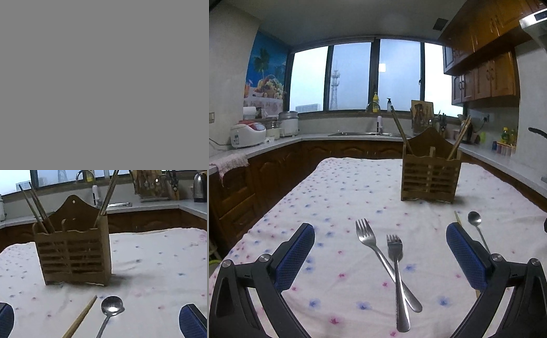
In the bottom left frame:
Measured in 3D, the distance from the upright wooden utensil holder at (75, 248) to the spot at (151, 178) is 1548 millimeters.
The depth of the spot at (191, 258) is 465 millimeters.
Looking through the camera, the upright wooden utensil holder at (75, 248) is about 391 millimeters away.
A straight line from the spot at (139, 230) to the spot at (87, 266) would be 1123 millimeters long.
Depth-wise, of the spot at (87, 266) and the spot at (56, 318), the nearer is the spot at (56, 318).
